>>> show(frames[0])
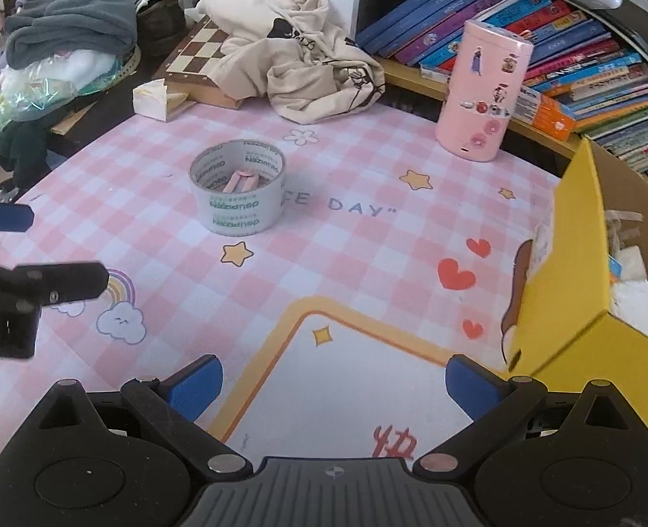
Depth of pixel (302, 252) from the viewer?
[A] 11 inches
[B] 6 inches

[A]

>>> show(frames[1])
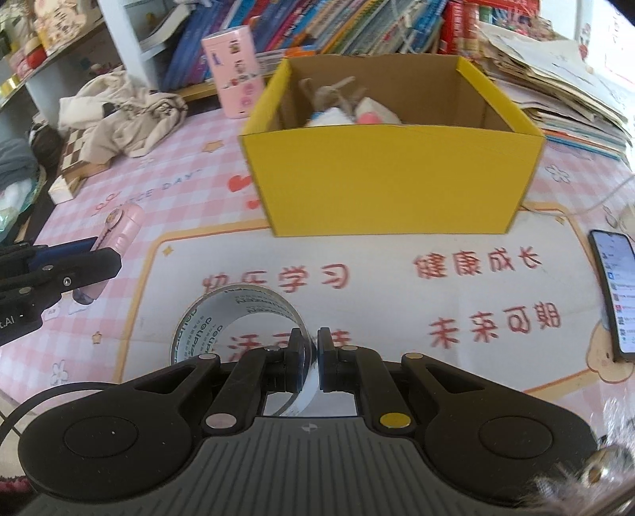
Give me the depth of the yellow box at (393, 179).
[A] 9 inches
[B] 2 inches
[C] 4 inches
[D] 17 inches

[A]

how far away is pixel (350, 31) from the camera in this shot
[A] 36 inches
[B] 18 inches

[B]

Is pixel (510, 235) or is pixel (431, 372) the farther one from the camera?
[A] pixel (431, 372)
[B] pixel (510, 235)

[B]

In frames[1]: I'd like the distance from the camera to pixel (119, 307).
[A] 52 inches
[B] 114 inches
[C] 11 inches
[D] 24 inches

[C]

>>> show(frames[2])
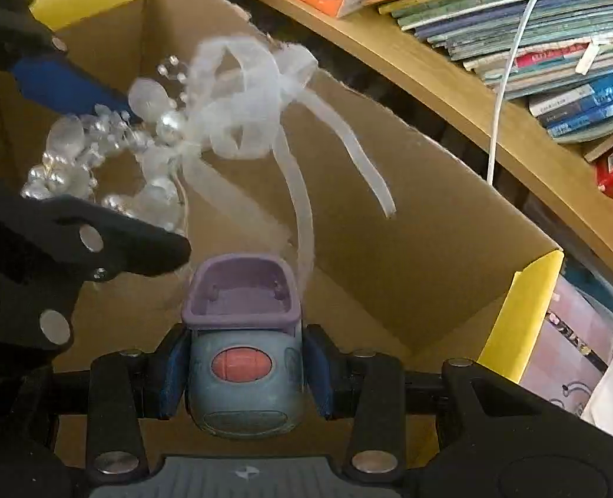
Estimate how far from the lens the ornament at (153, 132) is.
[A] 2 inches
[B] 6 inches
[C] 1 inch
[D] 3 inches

[B]

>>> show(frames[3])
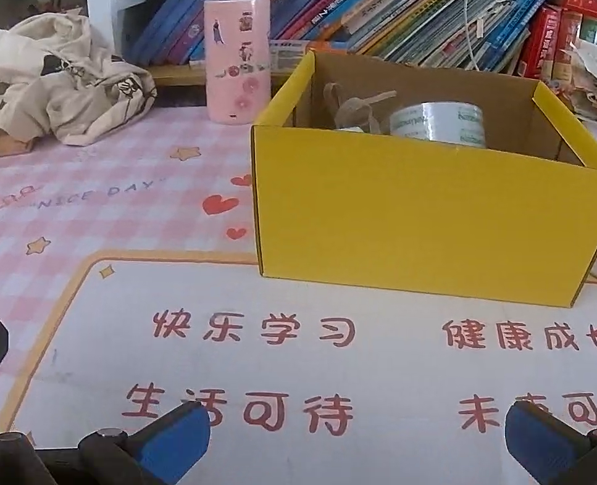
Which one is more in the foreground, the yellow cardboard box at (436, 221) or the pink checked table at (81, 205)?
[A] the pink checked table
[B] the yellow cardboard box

[B]

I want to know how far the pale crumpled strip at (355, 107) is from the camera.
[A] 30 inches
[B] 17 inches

[B]

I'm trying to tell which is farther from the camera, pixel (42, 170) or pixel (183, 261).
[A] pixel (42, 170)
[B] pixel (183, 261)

[A]

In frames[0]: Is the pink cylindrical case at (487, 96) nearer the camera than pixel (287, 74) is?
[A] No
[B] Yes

[B]

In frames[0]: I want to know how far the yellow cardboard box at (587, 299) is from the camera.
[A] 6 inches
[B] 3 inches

[A]

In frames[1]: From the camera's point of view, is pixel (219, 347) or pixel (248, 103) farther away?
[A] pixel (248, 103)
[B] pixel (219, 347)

[A]

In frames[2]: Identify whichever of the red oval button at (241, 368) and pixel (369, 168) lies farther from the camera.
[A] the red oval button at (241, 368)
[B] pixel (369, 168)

[B]

